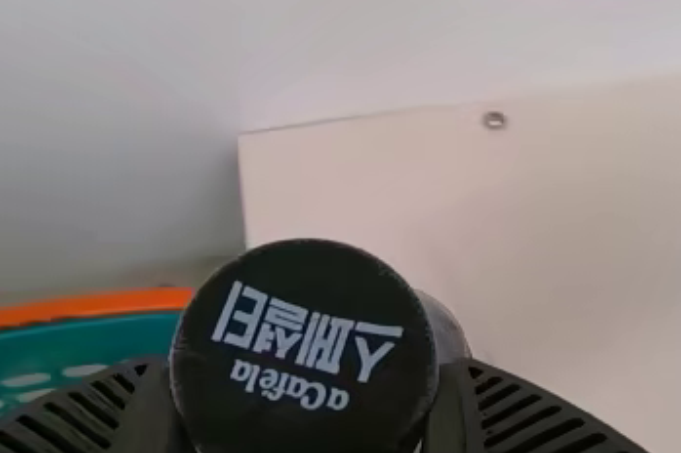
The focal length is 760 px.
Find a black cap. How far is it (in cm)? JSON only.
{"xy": [305, 356], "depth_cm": 11.0}
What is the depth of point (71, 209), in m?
0.537
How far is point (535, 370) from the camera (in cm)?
42.0
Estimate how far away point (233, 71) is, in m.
0.455
